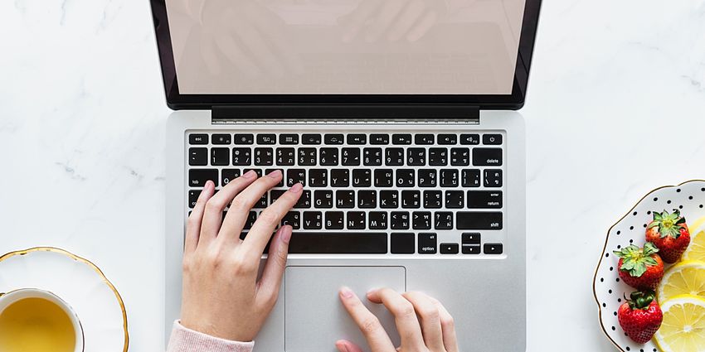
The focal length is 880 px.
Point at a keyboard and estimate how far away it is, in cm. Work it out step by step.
Position in the image: (369, 186)
Endpoints: (187, 164), (503, 204)
Size in the image = √((503 − 187)² + (204 − 164)²) = 319 px
Physical size ≈ 27.5 cm
Depth = focal length × physical size ÷ size in the image = 880 × 27.5 ÷ 319 = 75.9 cm
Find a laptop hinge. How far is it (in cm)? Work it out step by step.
Position in the image: (346, 114)
Endpoints: (211, 114), (478, 114)
Size in the image = 478 − 211 = 267 px
Physical size ≈ 23.1 cm
Depth = focal length × physical size ÷ size in the image = 880 × 23.1 ÷ 267 = 76.1 cm
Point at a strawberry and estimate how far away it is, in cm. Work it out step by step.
Position in the image: (668, 234)
Endpoints: (663, 210), (675, 262)
Size in the image = √((675 − 663)² + (262 − 210)²) = 53 px
Physical size ≈ 4.6 cm
Depth = focal length × physical size ÷ size in the image = 880 × 4.6 ÷ 53 = 76.4 cm
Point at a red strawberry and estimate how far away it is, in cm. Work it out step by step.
Position in the image: (640, 316)
Endpoints: (638, 343), (642, 292)
Size in the image = √((642 − 638)² + (343 − 292)²) = 51 px
Physical size ≈ 4.5 cm
Depth = focal length × physical size ÷ size in the image = 880 × 4.5 ÷ 51 = 77.6 cm
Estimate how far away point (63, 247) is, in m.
0.800
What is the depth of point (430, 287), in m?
0.759
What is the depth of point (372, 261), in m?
0.758
